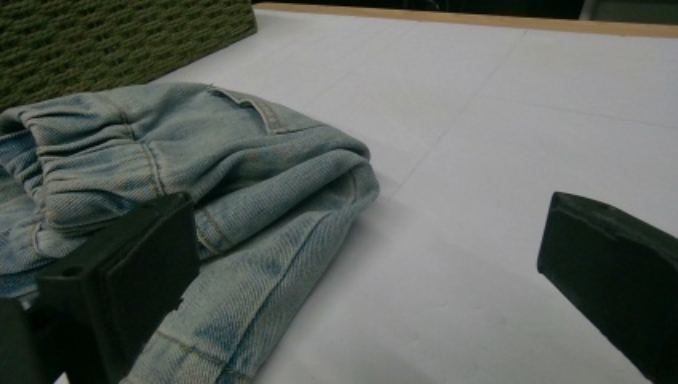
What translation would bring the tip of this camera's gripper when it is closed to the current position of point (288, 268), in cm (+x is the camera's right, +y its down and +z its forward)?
(-3.0, 2.6, 3.5)

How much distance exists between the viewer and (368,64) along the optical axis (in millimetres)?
343

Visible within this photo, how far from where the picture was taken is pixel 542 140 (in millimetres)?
222

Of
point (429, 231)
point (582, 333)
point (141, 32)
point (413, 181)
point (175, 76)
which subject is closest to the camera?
point (582, 333)

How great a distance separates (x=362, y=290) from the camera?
0.519ft

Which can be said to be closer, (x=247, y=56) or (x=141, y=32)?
(x=141, y=32)

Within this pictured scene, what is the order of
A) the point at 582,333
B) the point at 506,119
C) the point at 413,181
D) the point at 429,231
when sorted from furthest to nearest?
the point at 506,119 > the point at 413,181 > the point at 429,231 > the point at 582,333

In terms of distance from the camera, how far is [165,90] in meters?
0.22

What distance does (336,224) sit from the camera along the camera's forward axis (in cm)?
16.3

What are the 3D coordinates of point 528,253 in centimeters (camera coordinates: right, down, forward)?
(8.9, 2.9, 16.1)

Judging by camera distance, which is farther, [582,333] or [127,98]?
[127,98]

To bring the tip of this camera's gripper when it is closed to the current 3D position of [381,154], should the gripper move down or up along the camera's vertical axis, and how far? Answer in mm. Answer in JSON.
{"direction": "up", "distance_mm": 31}

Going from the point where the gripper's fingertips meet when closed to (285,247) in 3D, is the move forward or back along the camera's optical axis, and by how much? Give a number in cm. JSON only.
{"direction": "forward", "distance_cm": 4.0}

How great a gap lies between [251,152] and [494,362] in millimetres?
140

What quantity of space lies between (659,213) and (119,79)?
1.467 ft

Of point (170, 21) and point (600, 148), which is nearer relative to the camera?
point (600, 148)

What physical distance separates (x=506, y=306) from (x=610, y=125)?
161 millimetres

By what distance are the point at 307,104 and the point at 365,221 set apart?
0.480 ft

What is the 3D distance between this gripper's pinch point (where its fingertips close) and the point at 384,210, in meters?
0.08

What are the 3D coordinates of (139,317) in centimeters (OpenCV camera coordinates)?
(-3.8, 2.4, 6.5)

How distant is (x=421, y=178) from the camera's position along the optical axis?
0.21m

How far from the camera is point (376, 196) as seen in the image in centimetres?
18.4

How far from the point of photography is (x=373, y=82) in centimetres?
31.2

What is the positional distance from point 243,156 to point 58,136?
0.10 m

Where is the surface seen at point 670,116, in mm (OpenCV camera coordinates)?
(215, -49, 224)

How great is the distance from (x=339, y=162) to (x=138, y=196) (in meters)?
0.09

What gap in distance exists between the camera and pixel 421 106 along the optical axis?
0.27 meters
